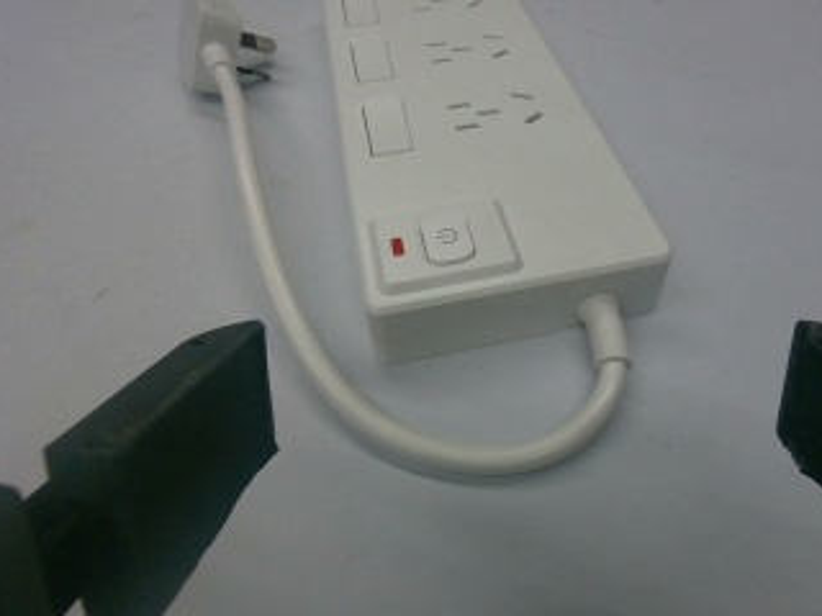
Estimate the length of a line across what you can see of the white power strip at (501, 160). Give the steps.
Real span ~ 8.3 cm
Endpoints: (351, 182), (608, 145)
Span in pixels = sqrt((608 - 351)**2 + (182 - 145)**2) = 260 px
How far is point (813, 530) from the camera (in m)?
0.131
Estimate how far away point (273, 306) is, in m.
0.158
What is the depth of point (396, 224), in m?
0.159
